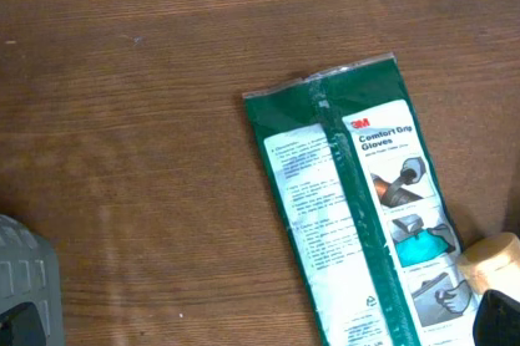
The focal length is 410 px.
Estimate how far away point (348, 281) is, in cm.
32.5
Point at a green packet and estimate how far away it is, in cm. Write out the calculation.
Location: (349, 167)
Edge pixels: (300, 268), (450, 221)
Apparent span = sqrt((450 - 300)**2 + (268 - 221)**2) = 157 px
Real span ~ 12.8 cm
Depth = focal length * real span / apparent span = 410 * 12.8 / 157 = 33.4 cm
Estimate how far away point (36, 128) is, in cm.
38.0
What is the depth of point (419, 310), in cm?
31.8
